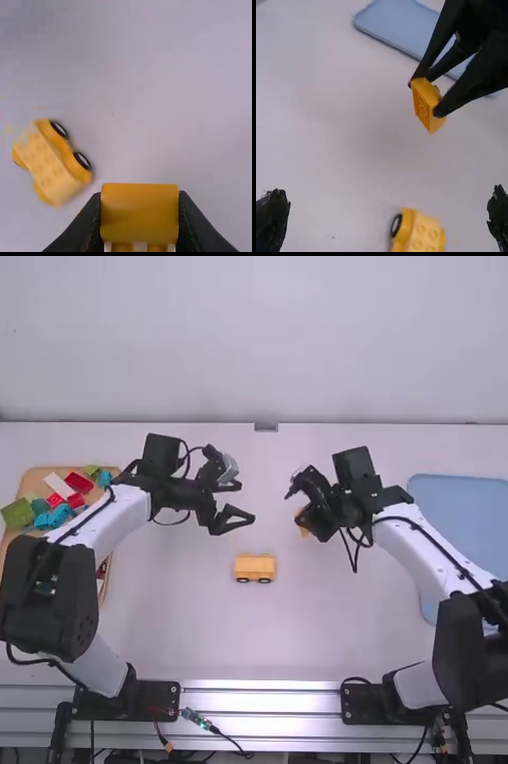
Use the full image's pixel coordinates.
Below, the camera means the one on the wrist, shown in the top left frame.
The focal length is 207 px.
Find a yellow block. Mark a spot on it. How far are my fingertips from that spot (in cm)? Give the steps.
Where the fingertips would meet: at (140, 203), depth ≈ 9.5 cm
Yellow block: at (139, 212), depth ≈ 7.9 cm
Forward = object depth - fingertip depth = 7.9 - 9.5 = -1.6 cm
Right of the fingertips ≈ 0.0 cm
Down from the fingertips ≈ -0.2 cm
Straight-line distance = √(forward² + right² + down²) = √((-1.6)² + 0.0² + (-0.2)²) = 1.6 cm
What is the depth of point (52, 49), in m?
0.28
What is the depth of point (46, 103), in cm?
26.2
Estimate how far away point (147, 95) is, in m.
0.25
